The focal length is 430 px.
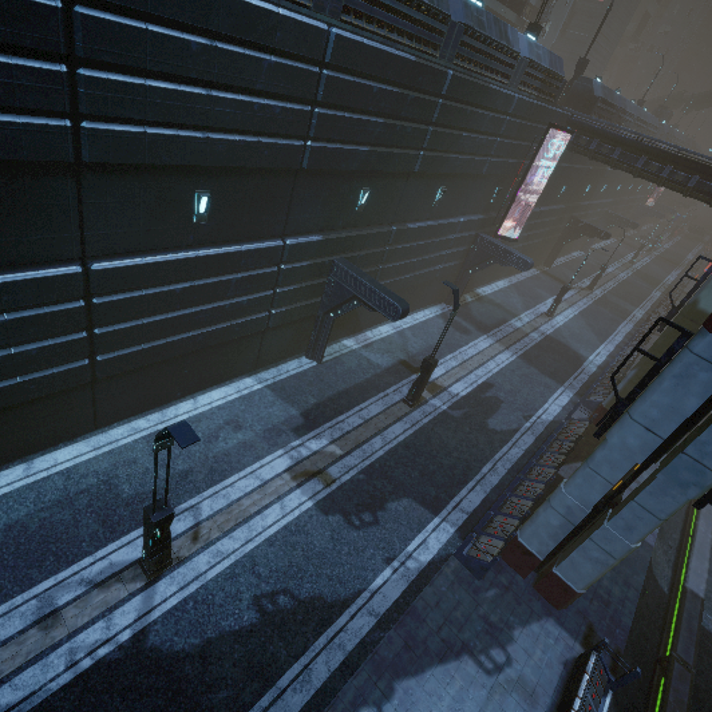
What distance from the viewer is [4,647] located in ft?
29.5

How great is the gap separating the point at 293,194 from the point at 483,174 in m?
12.3

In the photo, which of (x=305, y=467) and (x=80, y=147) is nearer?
(x=80, y=147)

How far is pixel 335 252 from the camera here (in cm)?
1621

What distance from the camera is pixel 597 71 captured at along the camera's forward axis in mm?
50352

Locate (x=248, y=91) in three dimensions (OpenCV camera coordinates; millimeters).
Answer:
(-2652, -6514, 10191)

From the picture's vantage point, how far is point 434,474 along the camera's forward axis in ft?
52.7

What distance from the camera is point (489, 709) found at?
10.8 meters

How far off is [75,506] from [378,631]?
858 cm

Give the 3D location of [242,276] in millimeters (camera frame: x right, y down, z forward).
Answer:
(-3618, -2569, 13524)

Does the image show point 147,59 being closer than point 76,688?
Yes

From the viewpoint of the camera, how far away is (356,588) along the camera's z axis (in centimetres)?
1204

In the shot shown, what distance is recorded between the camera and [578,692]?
10955 millimetres

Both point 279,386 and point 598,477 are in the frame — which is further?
point 279,386

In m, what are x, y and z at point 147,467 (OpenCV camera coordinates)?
(-6.24, 3.32, 12.93)

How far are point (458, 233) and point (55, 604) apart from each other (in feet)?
72.6

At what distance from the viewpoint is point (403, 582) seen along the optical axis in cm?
1254

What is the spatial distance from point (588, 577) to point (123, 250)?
49.4ft

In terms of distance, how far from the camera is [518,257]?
77.5 feet

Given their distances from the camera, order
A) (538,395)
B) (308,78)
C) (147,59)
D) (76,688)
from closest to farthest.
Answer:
(147,59)
(76,688)
(308,78)
(538,395)

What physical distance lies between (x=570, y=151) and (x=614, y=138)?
9.12ft

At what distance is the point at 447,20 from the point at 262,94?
7853 millimetres

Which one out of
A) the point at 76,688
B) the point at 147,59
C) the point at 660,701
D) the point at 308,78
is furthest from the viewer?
the point at 660,701
